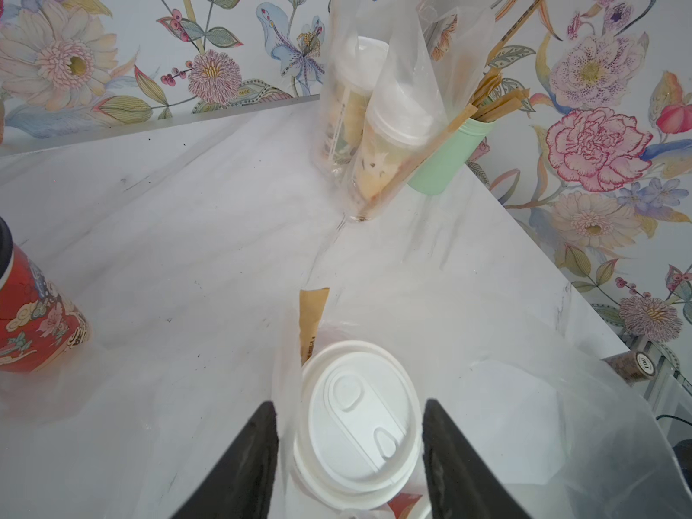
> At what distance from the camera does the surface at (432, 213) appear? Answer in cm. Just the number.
53.0
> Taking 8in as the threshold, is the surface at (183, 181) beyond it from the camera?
Yes
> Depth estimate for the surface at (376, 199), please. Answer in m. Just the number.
0.424
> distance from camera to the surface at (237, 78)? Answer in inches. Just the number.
20.1
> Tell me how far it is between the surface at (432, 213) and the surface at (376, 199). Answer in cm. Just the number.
15.6
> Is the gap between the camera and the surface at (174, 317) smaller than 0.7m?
Yes
